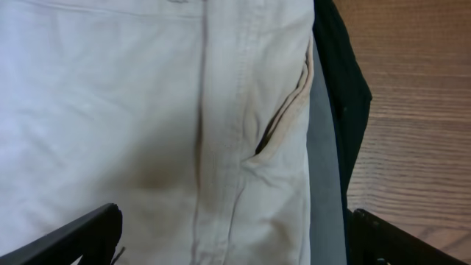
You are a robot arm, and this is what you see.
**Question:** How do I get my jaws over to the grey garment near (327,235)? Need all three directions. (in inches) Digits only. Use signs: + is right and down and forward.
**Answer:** 2.4, 2.4, 1.7

